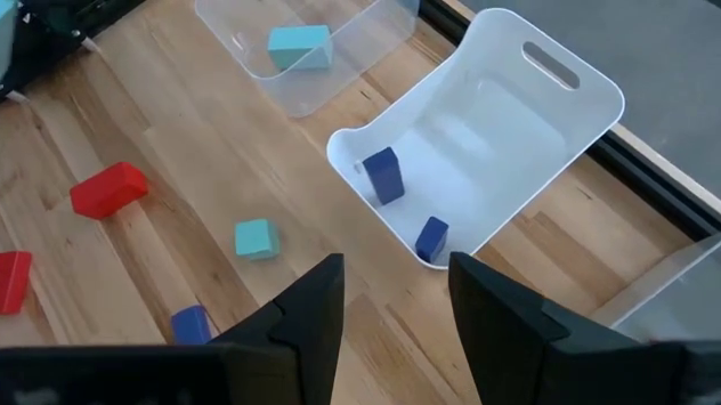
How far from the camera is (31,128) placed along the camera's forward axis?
17.43 inches

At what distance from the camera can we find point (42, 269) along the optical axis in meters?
0.38

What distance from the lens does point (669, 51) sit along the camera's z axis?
4.167 ft

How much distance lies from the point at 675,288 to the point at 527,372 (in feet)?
1.05

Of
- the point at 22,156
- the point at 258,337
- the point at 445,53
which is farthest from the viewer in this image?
the point at 22,156

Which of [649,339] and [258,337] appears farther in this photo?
[649,339]

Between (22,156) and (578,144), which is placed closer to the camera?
(578,144)

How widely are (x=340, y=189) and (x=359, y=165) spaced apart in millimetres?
33

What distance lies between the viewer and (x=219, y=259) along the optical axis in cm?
35.7

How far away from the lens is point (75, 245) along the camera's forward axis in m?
0.39

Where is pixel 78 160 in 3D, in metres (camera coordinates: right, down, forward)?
(-0.318, -0.048, 0.419)

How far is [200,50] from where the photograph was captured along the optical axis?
0.44 m

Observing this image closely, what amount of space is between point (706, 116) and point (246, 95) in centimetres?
148.4

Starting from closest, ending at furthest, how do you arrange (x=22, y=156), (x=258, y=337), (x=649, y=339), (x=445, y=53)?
(x=258, y=337) < (x=649, y=339) < (x=445, y=53) < (x=22, y=156)

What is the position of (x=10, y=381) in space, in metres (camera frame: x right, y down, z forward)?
(-0.035, 0.018, 0.037)

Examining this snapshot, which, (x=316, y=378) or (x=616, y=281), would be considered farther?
(x=616, y=281)

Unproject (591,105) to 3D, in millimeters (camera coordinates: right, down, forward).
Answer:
(187, -78, 294)

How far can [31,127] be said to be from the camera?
44.3 cm

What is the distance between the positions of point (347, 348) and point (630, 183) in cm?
28.5

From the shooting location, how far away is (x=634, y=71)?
1267 mm

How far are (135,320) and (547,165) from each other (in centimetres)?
41.0

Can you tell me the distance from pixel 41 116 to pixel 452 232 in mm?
496

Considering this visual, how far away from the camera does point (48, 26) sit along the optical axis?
1.451 ft
